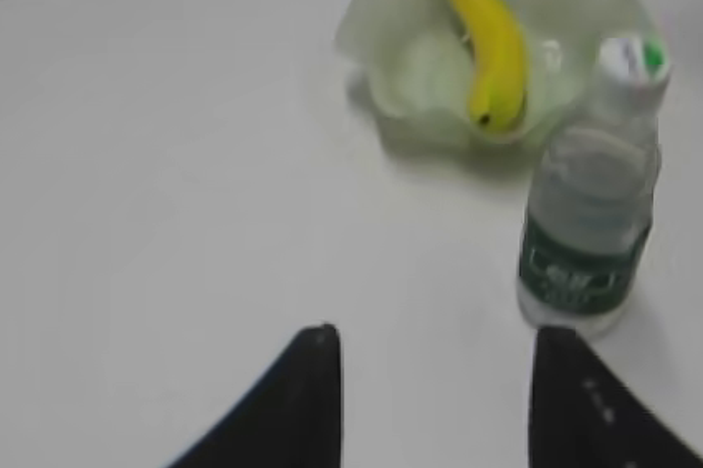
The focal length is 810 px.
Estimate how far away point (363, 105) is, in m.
0.571
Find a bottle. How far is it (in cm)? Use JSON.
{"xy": [588, 225], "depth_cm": 37.3}
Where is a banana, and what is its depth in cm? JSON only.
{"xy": [495, 98], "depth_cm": 49.2}
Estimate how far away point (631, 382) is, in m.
0.422
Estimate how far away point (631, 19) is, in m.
0.562
